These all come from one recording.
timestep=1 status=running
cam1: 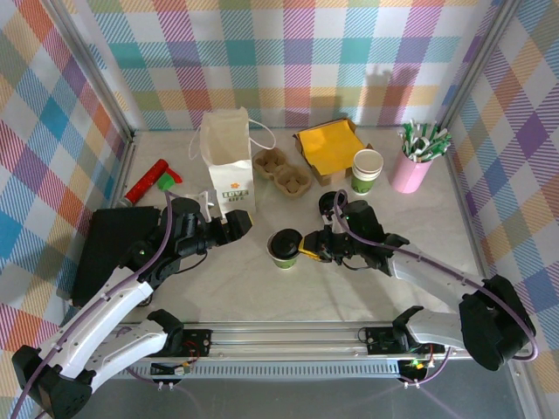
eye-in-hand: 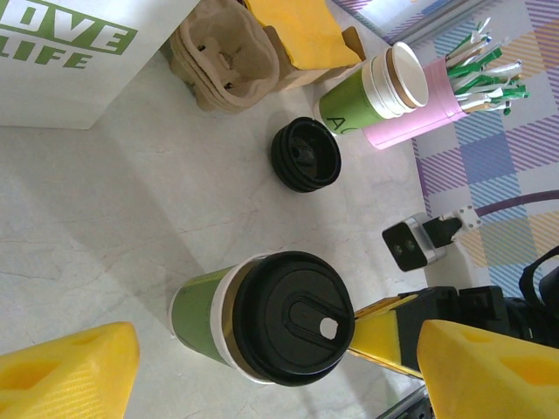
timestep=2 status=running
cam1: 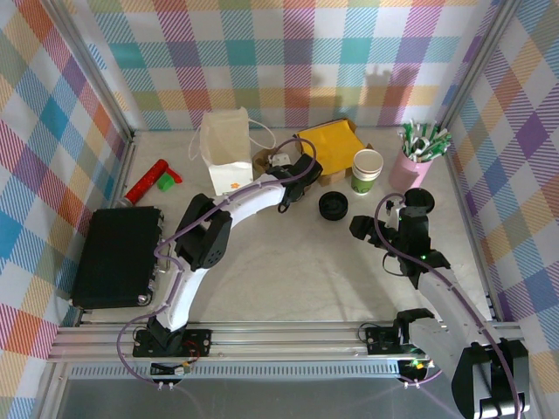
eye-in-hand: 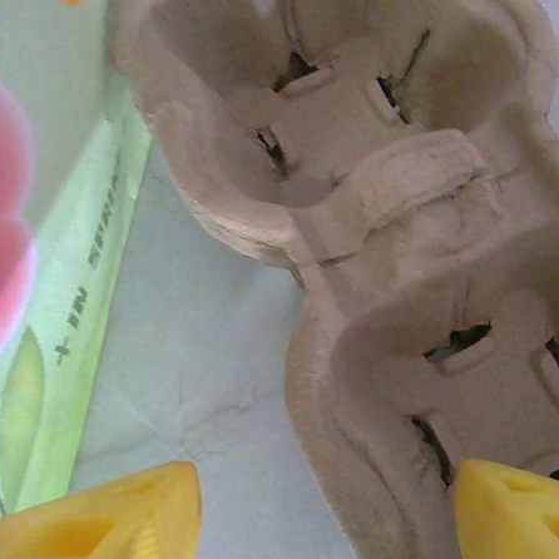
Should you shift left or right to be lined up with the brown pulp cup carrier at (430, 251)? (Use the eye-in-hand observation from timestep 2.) Right
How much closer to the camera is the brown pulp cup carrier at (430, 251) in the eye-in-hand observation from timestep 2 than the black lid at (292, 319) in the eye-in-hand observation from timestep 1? 10.0 centimeters
